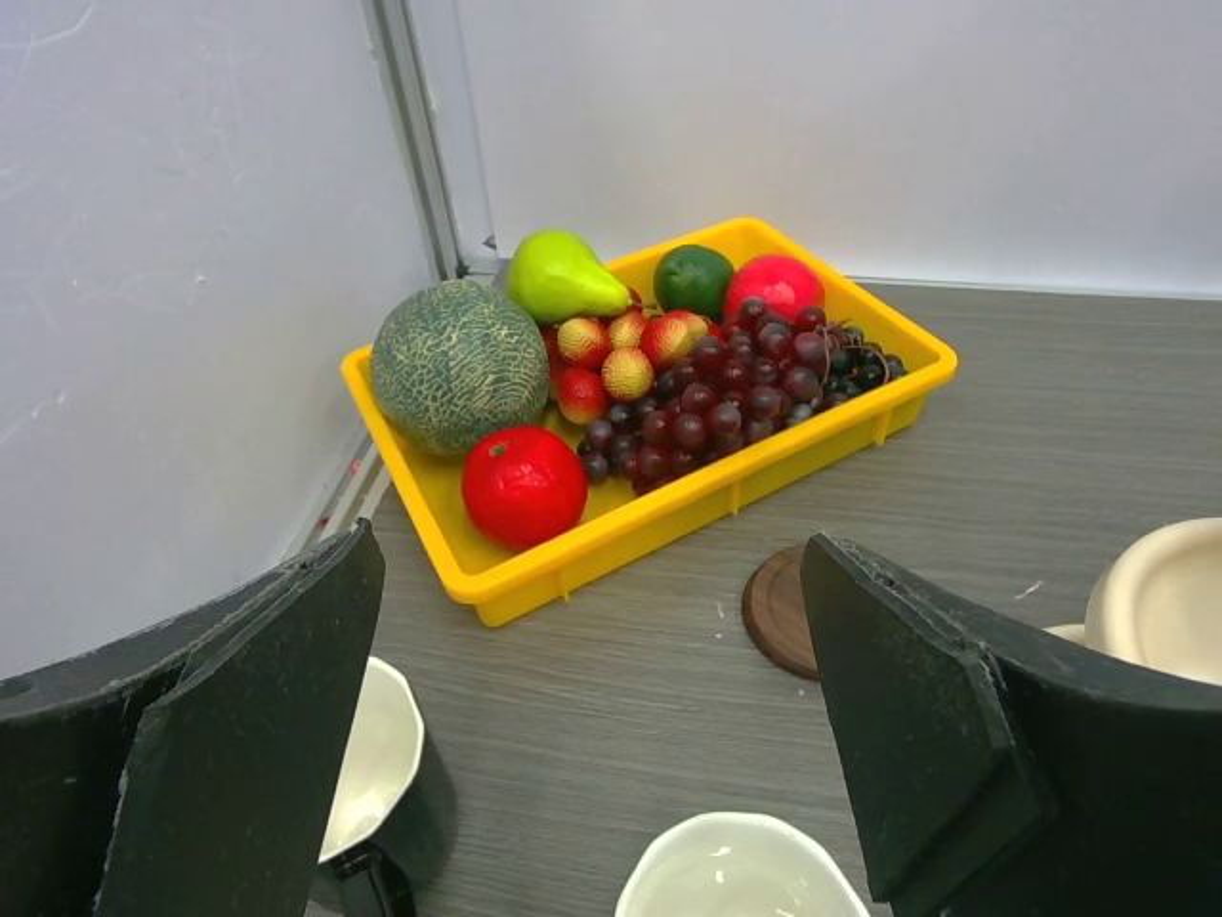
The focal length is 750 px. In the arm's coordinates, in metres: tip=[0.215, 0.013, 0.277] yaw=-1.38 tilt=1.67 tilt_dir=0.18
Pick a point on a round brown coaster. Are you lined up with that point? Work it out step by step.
Round brown coaster: pixel (774, 610)
Where the gripper would land if it went straight down: below the image
Gap right in the image ≈ 0.085 m
Gap up in the image ≈ 0.154 m
Image right, in the arm's axes = (cos(yaw), sin(yaw)) = (cos(-1.38), sin(-1.38)) = (0.190, -0.982)
Image up, in the arm's axes = (-sin(yaw), cos(yaw)) = (0.982, 0.190)
Move = gap right · image right + gap up · image up = 0.085 · (0.190, -0.982) + 0.154 · (0.982, 0.190) = (0.167, -0.054) m
Target = tip + move = (0.215, 0.013) + (0.167, -0.054) = (0.382, -0.041) m
Length of the move = √(0.167² + (-0.054)²) = 0.176 m
Lined up (within 0.02 m)? 0.176 ≥ 0.02, so no
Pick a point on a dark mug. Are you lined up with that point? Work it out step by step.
Dark mug: pixel (388, 841)
Where the gripper would land if it went straight down: below the image
Gap right in the image ≈ -0.091 m
Gap up in the image ≈ 0.008 m
Image right, in the arm's axes = (cos(yaw), sin(yaw)) = (cos(-1.38), sin(-1.38)) = (0.190, -0.982)
Image up, in the arm's axes = (-sin(yaw), cos(yaw)) = (0.982, 0.190)
Move = gap right · image right + gap up · image up = -0.091 · (0.190, -0.982) + 0.008 · (0.982, 0.190) = (-0.009, 0.091) m
Target = tip + move = (0.215, 0.013) + (-0.009, 0.091) = (0.206, 0.104) m
Length of the move = √((-0.009)² + 0.091²) = 0.091 m
Lined up (within 0.02 m)? 0.091 ≥ 0.02, so no
